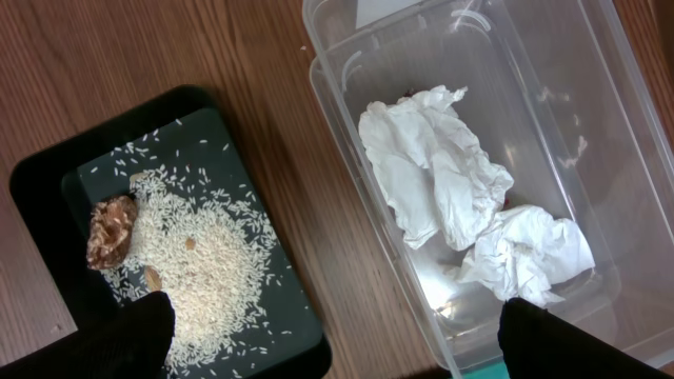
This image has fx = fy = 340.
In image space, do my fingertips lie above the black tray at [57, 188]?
no
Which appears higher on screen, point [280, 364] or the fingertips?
the fingertips
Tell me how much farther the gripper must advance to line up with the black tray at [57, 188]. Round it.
approx. 21 cm
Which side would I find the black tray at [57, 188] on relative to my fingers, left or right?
left
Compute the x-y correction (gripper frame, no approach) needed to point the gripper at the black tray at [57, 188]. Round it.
left 26 cm, then down 6 cm
